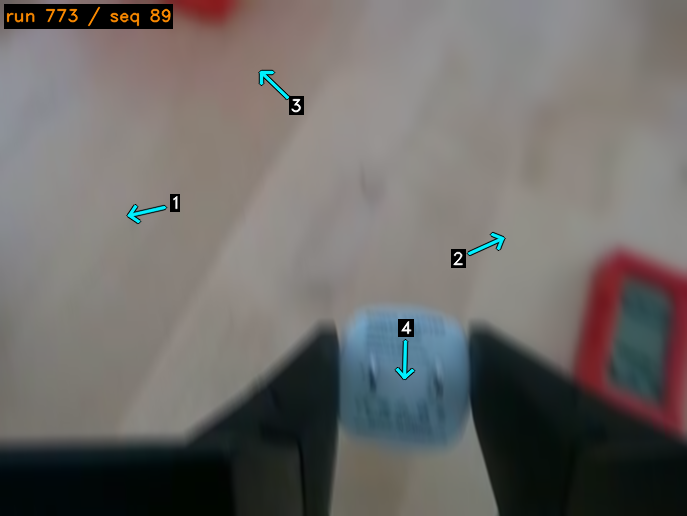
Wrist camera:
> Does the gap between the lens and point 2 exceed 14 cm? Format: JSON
{"result": true}
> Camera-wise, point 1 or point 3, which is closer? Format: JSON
{"result": "point 1"}
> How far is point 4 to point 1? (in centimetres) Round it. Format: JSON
{"result_cm": 13}
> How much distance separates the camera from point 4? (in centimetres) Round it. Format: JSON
{"result_cm": 10}
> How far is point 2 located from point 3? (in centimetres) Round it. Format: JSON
{"result_cm": 13}
